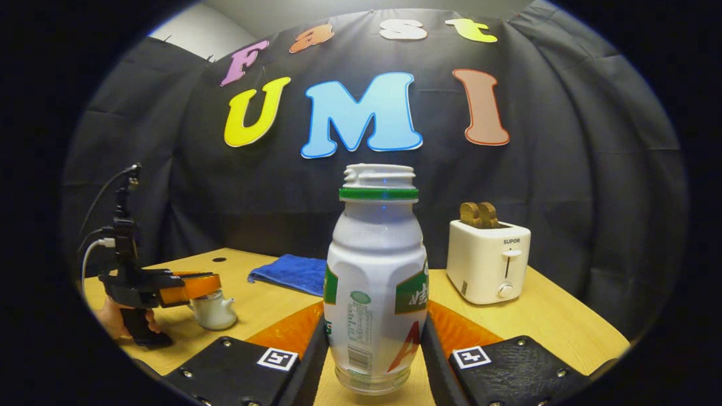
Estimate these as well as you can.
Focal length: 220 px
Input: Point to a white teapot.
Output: x=214, y=311
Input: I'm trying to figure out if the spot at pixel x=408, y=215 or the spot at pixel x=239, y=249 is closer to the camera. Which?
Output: the spot at pixel x=408, y=215
